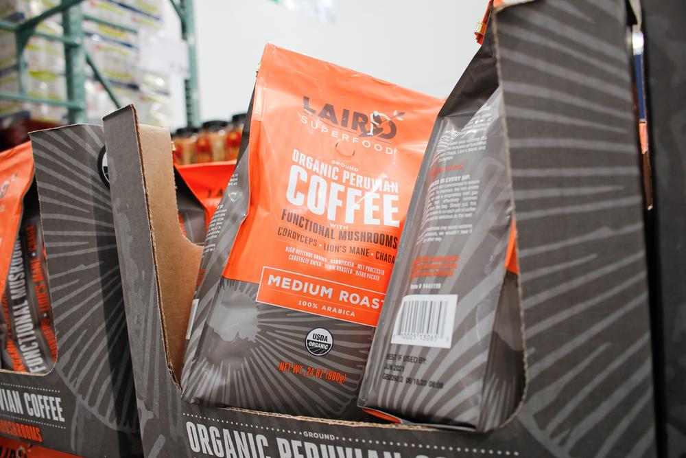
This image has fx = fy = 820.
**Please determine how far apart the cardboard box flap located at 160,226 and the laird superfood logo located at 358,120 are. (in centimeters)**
17.2 centimeters

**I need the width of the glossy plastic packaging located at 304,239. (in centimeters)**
12.9 centimeters

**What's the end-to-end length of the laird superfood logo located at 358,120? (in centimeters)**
7.5 centimeters

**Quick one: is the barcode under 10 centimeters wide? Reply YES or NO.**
YES

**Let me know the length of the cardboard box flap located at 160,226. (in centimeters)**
21.5 centimeters

